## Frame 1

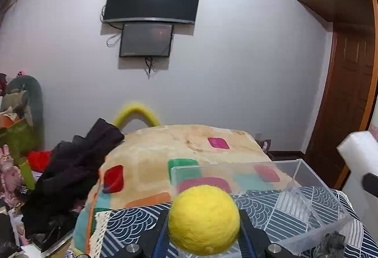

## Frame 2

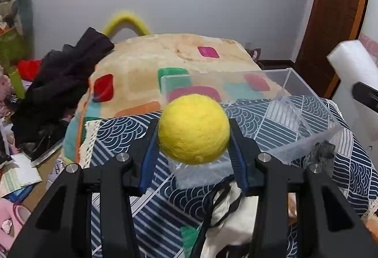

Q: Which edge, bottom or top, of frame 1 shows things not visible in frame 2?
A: top
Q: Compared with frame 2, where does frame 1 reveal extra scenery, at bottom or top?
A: top
